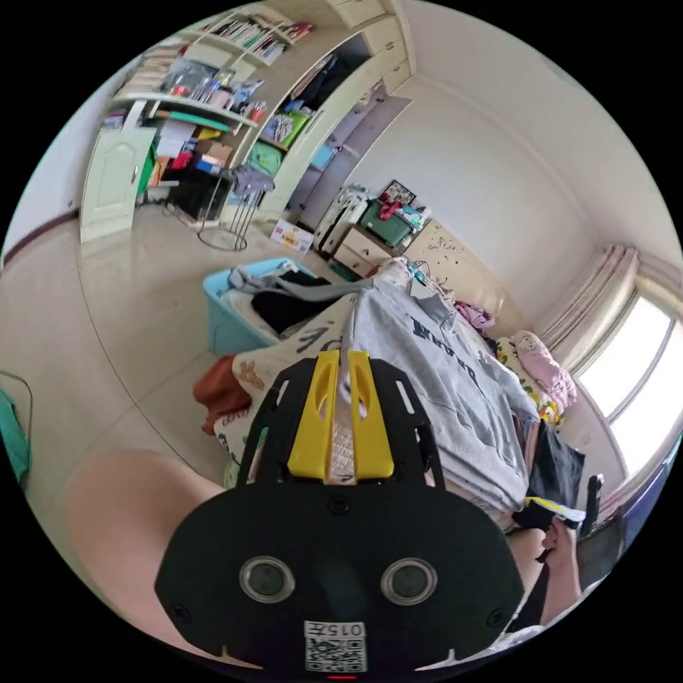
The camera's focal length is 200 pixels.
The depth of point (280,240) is 210.4 cm.
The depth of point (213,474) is 51.9 cm.
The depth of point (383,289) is 83.2 cm.
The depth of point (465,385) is 58.1 cm.
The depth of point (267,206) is 212.7 cm.
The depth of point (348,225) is 223.0 cm.
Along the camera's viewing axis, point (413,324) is 66.6 cm out.
